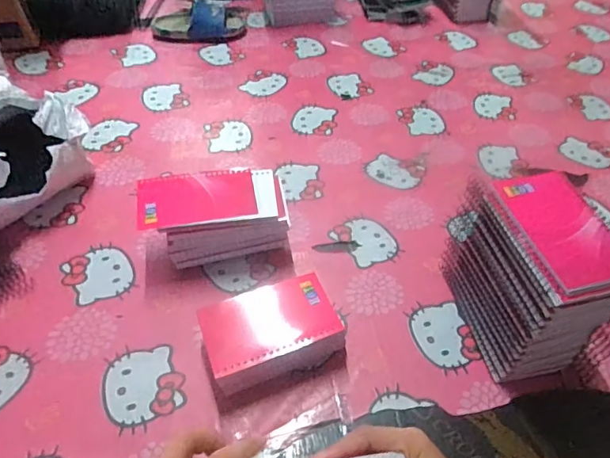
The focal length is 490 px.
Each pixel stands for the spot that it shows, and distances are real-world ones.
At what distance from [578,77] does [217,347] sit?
863 millimetres

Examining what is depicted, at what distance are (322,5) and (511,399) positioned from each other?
0.869m

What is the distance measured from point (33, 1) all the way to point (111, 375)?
0.777m

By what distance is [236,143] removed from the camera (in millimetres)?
769

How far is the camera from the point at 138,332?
542 mm

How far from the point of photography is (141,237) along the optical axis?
629 mm

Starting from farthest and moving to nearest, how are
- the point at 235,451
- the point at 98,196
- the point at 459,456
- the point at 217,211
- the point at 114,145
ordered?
1. the point at 114,145
2. the point at 98,196
3. the point at 217,211
4. the point at 459,456
5. the point at 235,451

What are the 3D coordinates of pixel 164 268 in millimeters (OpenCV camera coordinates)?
(-166, 47, 601)

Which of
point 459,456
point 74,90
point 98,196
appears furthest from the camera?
point 74,90

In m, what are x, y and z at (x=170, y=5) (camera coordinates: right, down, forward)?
(-0.300, -0.503, 1.129)

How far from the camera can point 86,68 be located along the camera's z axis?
924mm

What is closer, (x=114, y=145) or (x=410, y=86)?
(x=114, y=145)

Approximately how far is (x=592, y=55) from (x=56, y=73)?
1047mm

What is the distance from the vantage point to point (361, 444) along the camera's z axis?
37.6cm

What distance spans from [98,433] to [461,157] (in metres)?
0.600

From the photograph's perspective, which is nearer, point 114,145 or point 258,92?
point 114,145

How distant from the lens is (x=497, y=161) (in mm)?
735

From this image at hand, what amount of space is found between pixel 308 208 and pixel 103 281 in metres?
0.268

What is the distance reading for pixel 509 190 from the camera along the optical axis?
17.91 inches

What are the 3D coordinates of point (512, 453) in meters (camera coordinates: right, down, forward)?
(0.195, 0.212, 0.447)

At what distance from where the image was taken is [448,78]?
35.65 inches

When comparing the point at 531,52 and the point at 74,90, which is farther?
the point at 531,52

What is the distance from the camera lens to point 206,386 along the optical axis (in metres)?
0.495
